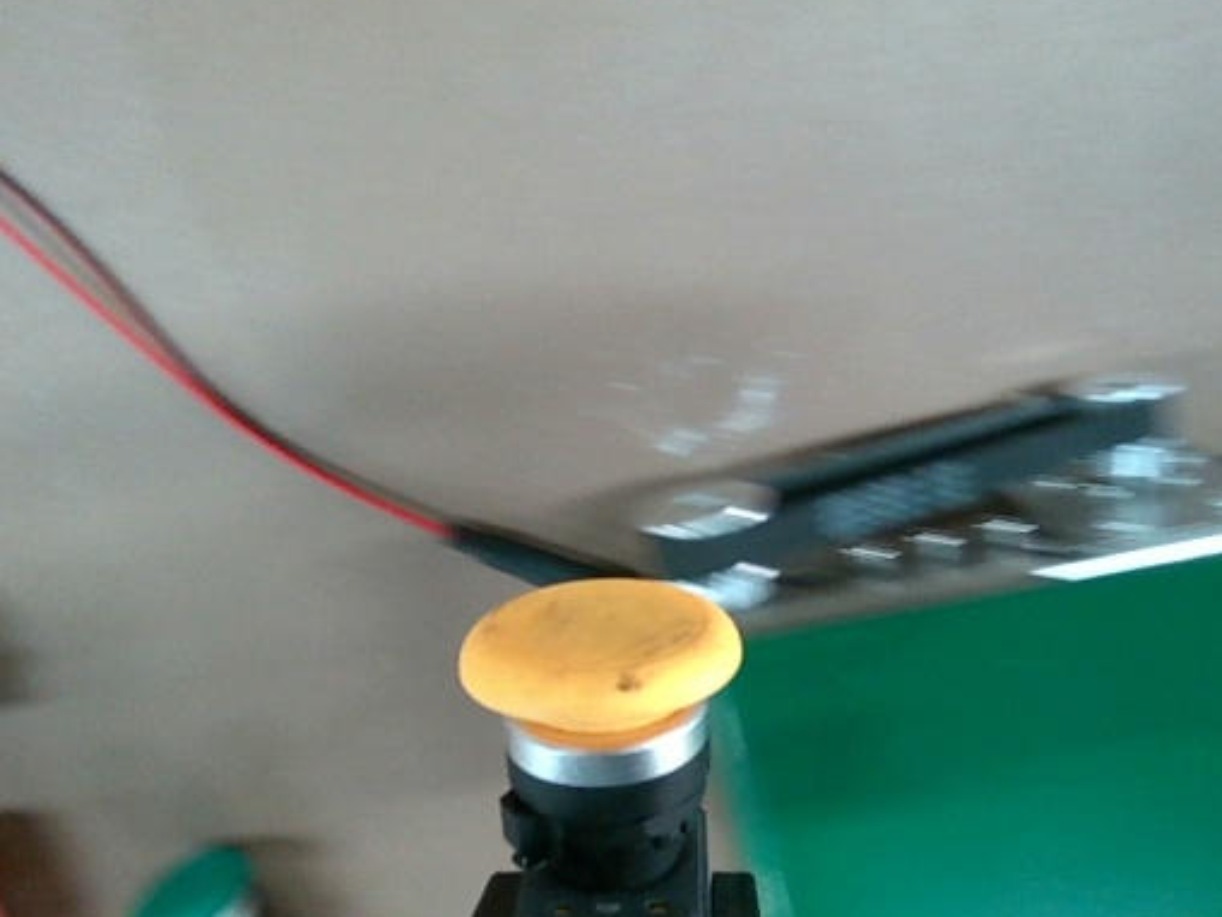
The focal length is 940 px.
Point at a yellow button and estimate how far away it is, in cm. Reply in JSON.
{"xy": [595, 658], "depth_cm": 12.5}
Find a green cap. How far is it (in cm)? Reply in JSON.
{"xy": [200, 910], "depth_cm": 28.8}
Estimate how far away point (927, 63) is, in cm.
21.7
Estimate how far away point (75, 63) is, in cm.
22.0
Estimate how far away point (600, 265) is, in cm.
23.6
